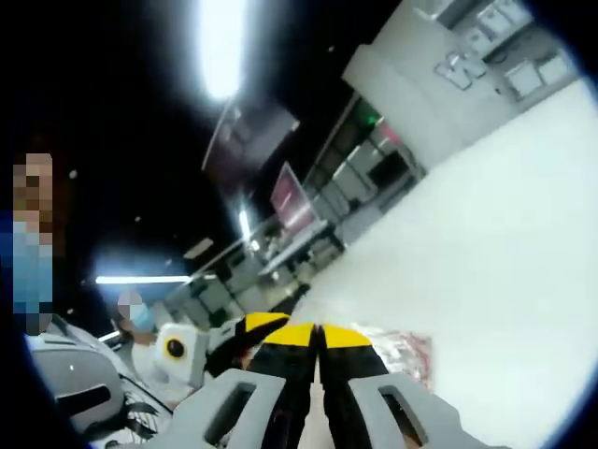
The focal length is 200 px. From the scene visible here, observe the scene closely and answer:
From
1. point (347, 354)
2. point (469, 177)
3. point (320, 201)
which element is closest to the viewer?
point (347, 354)

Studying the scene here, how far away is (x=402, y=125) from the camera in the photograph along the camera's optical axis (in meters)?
2.257

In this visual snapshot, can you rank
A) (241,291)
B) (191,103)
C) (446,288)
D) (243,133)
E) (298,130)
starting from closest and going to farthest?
1. (446,288)
2. (298,130)
3. (243,133)
4. (191,103)
5. (241,291)

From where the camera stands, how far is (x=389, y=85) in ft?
6.558

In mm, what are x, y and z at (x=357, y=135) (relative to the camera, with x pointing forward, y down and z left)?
(3510, -1942, -879)

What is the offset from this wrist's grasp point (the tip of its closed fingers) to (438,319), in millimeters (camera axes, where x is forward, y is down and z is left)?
(19, 25, -107)

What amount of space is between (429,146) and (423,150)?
10.7cm

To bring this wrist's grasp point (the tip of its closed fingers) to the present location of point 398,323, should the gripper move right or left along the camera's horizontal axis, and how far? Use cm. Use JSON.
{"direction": "right", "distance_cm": 8.3}

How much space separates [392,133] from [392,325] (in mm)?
2898

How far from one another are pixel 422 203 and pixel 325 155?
418.4 centimetres

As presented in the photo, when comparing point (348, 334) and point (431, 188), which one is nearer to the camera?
point (348, 334)

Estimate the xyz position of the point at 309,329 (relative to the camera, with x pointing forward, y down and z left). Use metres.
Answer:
(0.100, 0.053, 0.002)

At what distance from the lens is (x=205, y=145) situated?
91.31 inches

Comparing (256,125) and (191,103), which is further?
(191,103)

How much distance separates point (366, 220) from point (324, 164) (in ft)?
8.774

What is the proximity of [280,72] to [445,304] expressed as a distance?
2.935m

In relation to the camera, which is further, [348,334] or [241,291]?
[241,291]

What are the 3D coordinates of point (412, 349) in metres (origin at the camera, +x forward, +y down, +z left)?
(0.135, 0.100, -0.086)

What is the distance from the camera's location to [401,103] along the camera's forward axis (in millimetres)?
2051

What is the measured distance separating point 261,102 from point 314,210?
438 mm

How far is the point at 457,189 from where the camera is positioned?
1.344 ft

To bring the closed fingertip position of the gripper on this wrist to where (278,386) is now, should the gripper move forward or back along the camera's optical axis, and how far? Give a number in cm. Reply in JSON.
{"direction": "back", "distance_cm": 7.5}

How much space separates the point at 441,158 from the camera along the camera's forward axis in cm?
208.3

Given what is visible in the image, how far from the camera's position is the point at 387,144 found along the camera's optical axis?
10.328ft

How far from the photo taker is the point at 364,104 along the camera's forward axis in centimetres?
292.0

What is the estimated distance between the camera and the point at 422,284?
8.59 inches

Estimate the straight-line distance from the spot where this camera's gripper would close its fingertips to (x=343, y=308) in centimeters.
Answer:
21.2
